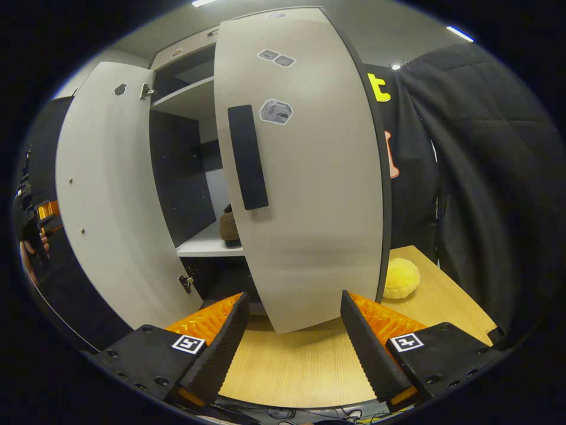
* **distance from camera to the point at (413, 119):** 77.9 centimeters
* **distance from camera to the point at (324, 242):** 29.2 centimeters
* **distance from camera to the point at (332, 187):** 26.6 centimeters
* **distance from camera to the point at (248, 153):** 21.7 centimeters
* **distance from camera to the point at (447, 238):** 72.5 centimeters
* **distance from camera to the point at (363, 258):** 31.3 centimeters
